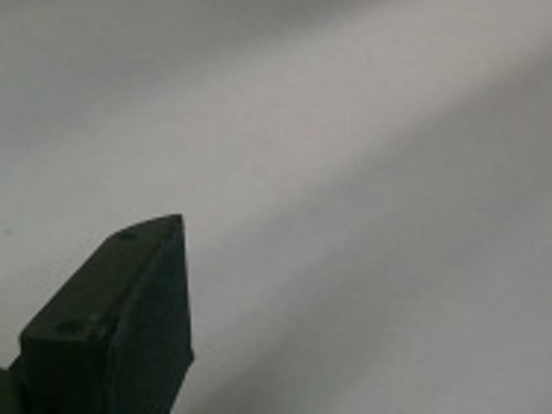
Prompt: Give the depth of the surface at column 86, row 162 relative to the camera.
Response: 0.172 metres

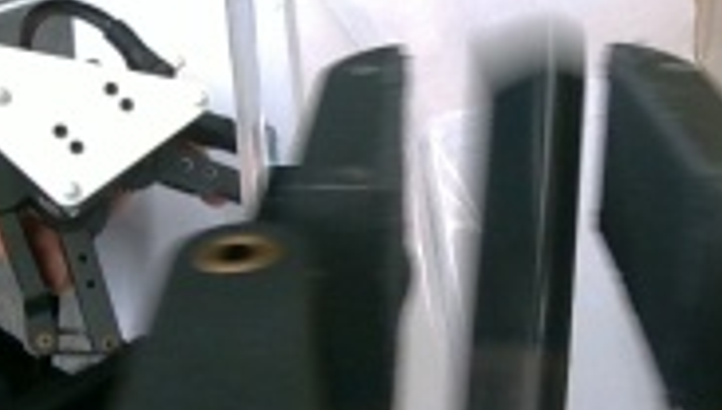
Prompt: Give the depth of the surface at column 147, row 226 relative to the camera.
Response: 0.462 metres

